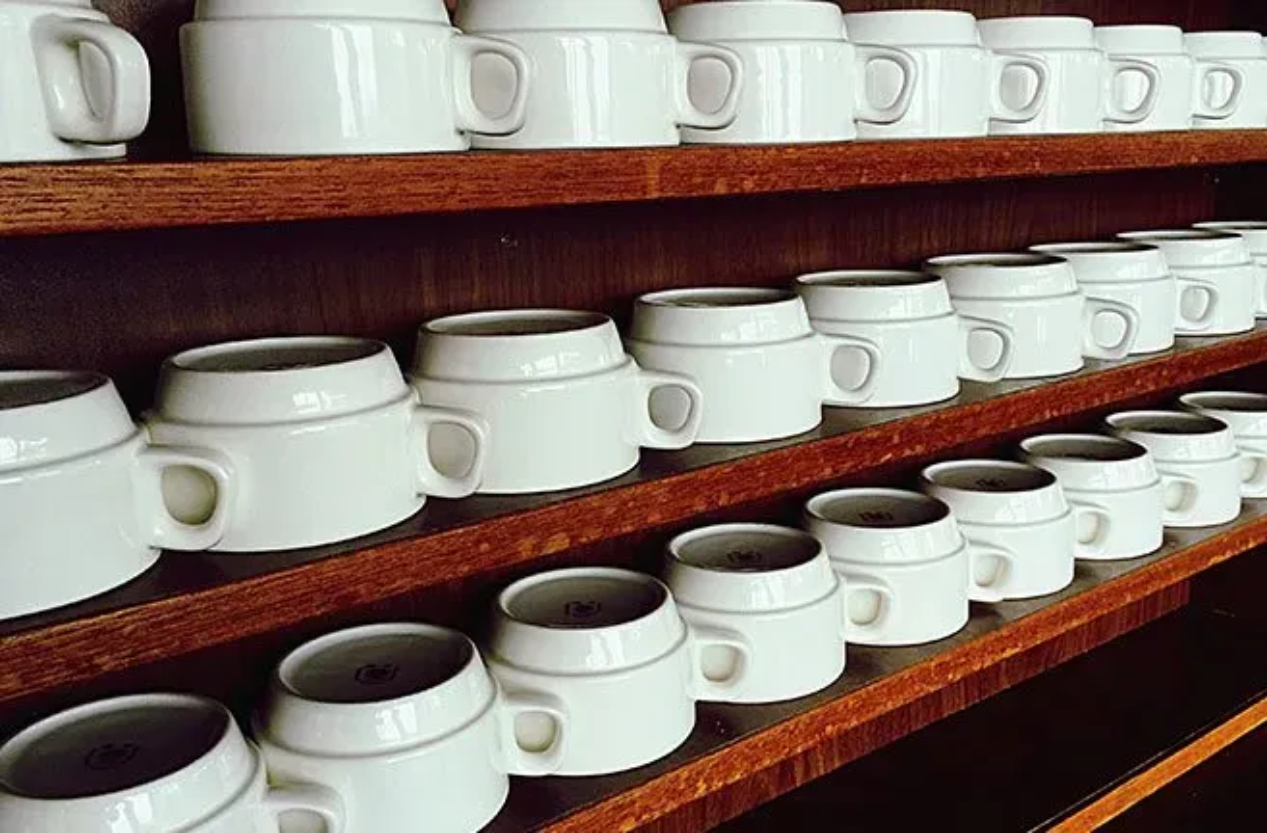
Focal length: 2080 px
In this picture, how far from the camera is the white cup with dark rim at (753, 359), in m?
0.802 meters
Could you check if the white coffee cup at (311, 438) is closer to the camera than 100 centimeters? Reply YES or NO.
YES
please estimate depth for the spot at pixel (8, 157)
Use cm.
60.2 centimeters
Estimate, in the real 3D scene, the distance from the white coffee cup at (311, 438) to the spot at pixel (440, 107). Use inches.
4.6 inches
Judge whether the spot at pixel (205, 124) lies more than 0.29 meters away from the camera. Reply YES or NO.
YES
